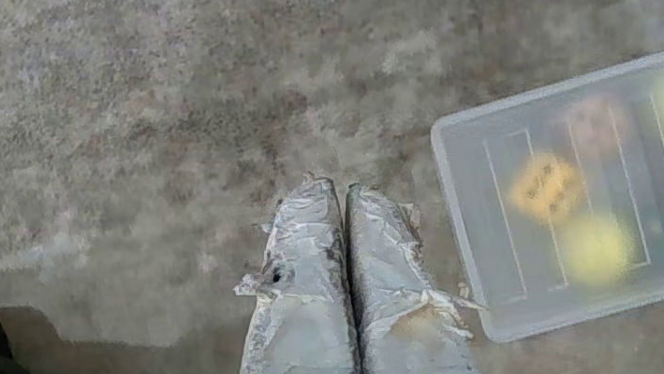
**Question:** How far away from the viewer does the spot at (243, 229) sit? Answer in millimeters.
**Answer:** Roughly 562 mm

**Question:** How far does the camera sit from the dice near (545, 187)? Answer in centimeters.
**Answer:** Roughly 51.2 cm

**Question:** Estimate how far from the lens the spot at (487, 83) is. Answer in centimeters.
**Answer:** Roughly 56.3 cm

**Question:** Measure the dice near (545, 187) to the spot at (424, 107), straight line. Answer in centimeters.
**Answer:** Roughly 12.8 cm

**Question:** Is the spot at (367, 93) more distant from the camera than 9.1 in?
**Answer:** Yep

